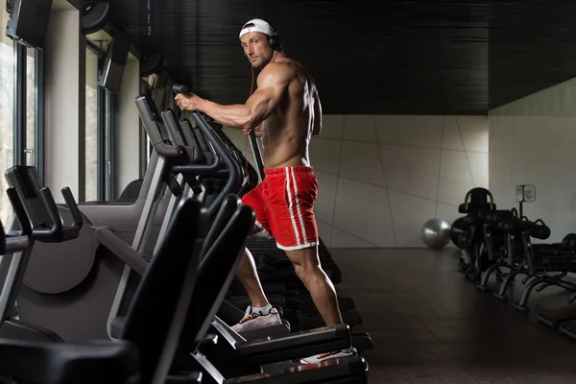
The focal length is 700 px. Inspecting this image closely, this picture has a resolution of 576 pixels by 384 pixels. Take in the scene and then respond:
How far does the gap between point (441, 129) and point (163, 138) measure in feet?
33.5

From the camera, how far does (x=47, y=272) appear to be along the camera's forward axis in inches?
98.4

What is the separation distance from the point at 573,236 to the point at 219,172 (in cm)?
434

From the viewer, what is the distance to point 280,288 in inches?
184

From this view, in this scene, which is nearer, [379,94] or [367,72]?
[367,72]

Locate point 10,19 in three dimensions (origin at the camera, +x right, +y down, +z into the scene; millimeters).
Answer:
(-1641, -1018, 4117)

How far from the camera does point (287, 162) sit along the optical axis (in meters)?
3.00

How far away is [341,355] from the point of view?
266 centimetres

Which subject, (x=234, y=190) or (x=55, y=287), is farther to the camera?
(x=234, y=190)

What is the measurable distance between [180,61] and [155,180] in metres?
5.45

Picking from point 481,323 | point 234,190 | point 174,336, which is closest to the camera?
point 174,336

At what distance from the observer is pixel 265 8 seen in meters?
5.65

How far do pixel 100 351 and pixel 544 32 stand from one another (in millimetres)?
6229

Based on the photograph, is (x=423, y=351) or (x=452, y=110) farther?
(x=452, y=110)

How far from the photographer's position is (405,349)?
408cm

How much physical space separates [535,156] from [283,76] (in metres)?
7.41

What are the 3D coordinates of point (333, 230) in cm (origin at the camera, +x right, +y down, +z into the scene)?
(81, 69, 1241)

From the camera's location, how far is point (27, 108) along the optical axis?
482cm

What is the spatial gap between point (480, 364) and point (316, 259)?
4.39ft

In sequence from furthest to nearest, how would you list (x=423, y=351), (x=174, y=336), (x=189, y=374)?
(x=423, y=351), (x=189, y=374), (x=174, y=336)

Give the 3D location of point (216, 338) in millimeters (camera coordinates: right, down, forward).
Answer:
(-222, 455, 2166)

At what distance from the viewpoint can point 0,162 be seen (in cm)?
433

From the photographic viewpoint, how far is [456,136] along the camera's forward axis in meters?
12.5
